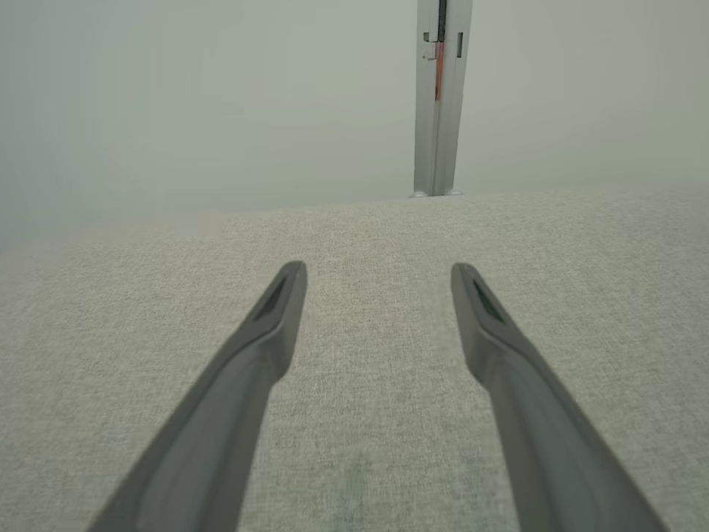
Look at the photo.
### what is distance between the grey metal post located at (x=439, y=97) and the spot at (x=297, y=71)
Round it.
9 inches

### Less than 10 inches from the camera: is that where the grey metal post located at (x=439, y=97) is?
No

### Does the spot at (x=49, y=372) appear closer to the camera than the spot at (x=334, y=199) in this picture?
Yes

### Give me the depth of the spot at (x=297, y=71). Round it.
22 inches

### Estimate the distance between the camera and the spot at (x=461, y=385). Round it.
7 inches

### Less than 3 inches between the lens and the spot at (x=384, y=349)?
No

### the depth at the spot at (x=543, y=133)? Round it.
25 inches

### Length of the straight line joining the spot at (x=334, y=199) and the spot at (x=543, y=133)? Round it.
16 inches

